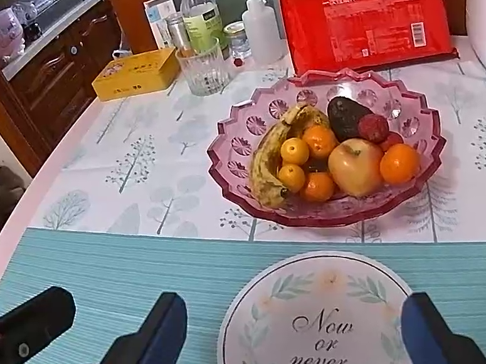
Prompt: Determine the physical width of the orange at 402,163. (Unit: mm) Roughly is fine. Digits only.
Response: 45

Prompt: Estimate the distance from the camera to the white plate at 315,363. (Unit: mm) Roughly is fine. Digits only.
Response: 331

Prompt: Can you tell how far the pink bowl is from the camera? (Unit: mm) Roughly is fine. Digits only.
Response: 471

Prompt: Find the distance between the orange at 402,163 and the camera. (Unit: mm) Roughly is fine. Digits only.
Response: 380

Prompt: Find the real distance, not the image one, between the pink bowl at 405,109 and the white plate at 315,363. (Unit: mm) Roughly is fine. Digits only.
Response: 326

